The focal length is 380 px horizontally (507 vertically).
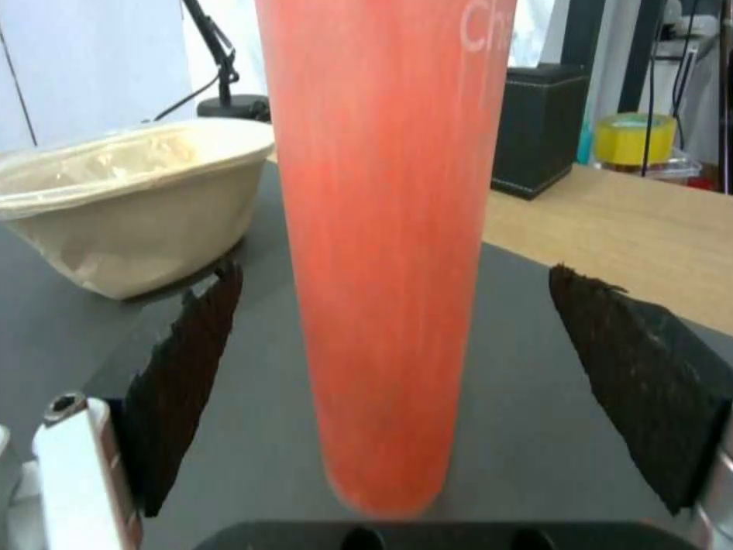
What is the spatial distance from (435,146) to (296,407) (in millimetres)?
159

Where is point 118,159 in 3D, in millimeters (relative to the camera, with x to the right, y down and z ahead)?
(-210, -74, 317)

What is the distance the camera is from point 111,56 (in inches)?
38.29

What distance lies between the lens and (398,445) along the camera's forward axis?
0.431 ft

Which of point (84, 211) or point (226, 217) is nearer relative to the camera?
point (84, 211)

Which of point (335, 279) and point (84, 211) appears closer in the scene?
point (335, 279)

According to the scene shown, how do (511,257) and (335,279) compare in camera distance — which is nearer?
(335,279)

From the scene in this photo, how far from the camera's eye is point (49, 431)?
0.222ft

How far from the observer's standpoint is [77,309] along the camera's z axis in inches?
11.41

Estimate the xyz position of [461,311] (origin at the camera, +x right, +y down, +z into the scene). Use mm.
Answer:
(31, 9, 122)

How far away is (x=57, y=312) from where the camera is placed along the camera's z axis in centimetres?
28.7

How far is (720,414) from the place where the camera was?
0.237ft

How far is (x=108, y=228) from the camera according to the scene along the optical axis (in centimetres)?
22.1

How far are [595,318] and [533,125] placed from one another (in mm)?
319

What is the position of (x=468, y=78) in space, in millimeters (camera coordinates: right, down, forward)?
(24, -35, 88)

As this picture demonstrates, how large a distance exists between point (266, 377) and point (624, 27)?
1135 mm

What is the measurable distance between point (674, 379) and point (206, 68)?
1.203 m

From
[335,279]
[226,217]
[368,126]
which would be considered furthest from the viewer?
[226,217]

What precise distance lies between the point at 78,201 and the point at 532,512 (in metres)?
0.254

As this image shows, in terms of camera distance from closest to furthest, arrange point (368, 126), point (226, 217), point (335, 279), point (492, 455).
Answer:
1. point (368, 126)
2. point (335, 279)
3. point (492, 455)
4. point (226, 217)

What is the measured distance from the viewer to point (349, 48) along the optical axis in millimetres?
77

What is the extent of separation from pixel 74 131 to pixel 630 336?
122.1cm

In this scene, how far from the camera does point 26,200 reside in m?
0.195
